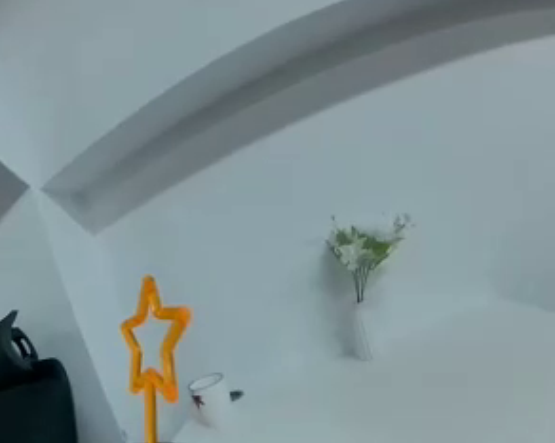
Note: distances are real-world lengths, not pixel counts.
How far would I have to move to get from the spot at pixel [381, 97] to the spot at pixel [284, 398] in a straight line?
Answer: 74.3 centimetres.
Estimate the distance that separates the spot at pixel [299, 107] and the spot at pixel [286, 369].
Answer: 66.0 centimetres.
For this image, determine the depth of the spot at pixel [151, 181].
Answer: 78.9 centimetres.
